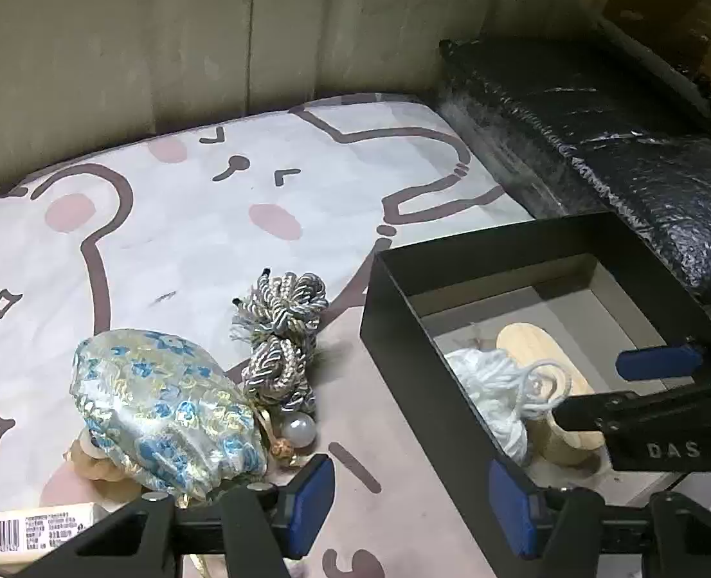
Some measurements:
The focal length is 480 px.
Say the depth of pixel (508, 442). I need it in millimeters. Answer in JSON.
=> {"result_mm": 211}
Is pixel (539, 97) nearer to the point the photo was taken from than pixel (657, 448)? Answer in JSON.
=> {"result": false}
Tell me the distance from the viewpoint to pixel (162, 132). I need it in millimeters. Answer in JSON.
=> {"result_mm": 418}
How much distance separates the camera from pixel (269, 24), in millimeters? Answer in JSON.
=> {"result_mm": 383}
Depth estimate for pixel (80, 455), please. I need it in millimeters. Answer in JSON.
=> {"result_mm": 204}
